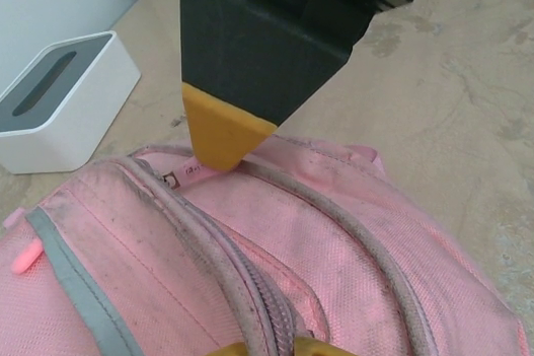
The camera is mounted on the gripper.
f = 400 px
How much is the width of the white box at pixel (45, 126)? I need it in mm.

Probably around 200 millimeters.

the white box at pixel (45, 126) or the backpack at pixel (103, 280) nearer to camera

The backpack.

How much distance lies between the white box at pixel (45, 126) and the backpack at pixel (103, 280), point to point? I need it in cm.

They're about 30.3 centimeters apart.

